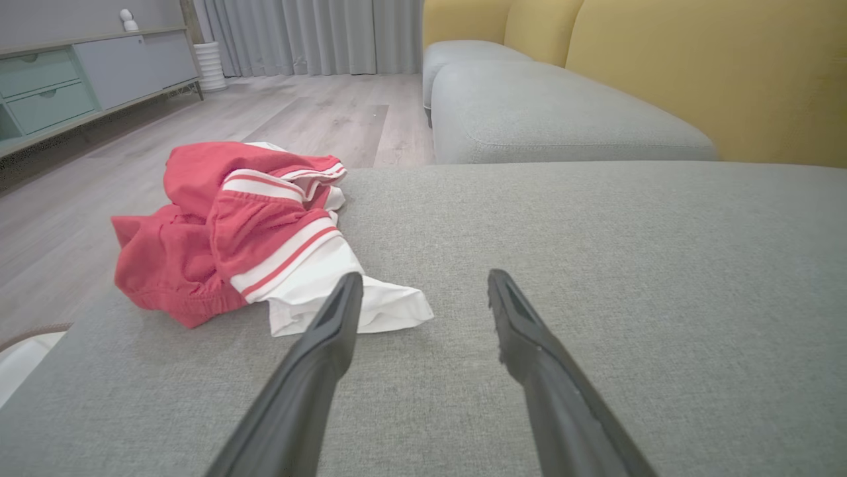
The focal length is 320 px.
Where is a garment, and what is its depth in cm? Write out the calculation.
Location: (242, 246)
Edges: (118, 239), (343, 239)
Size in the image = 343 - 118 = 225 px
True size ≈ 14.6 cm
Depth = focal length * true size / size in the image = 320 * 14.6 / 225 = 20.8 cm
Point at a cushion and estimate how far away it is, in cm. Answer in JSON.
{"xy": [519, 111], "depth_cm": 72.1}
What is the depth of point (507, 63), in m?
1.302
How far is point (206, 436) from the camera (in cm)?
16.7
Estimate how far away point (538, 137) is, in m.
0.647
